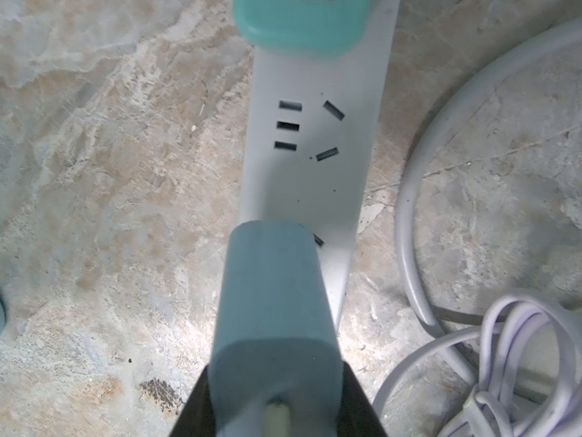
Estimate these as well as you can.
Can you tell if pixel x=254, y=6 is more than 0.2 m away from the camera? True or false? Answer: false
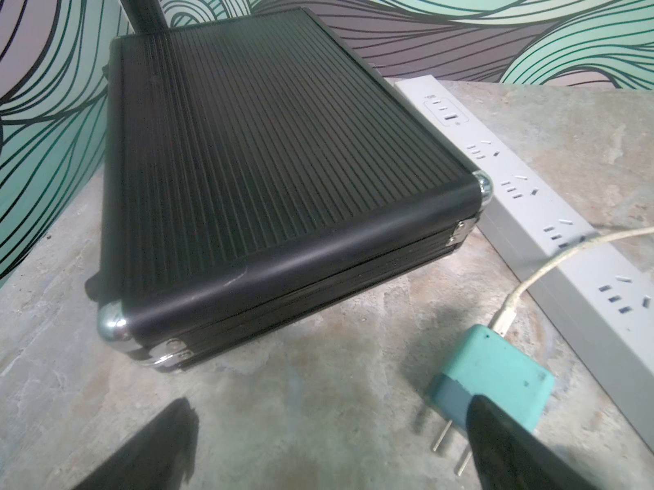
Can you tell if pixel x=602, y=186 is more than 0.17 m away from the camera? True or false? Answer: true
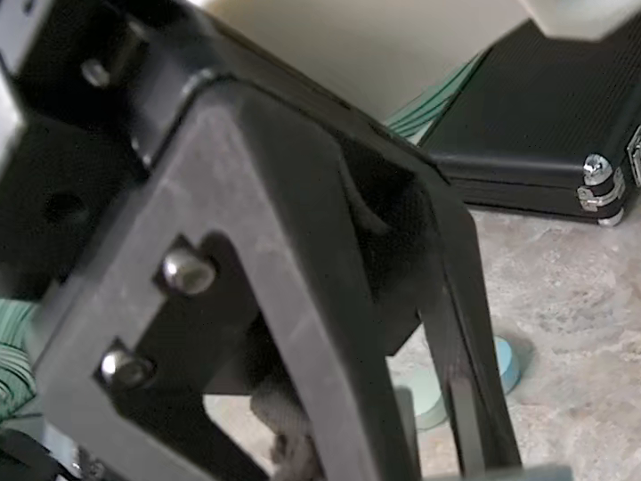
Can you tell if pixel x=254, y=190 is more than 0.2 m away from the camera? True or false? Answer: false
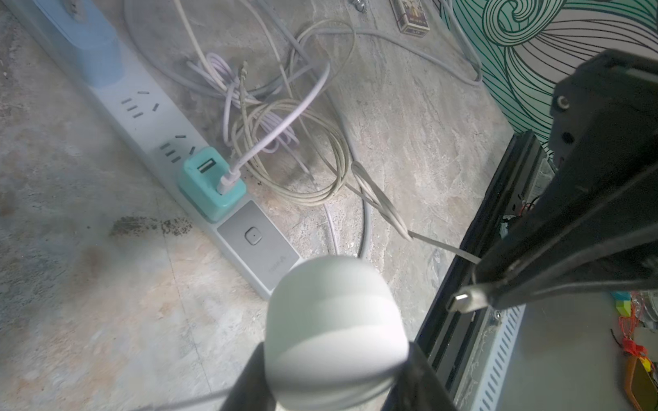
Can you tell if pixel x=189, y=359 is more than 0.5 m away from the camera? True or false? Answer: false
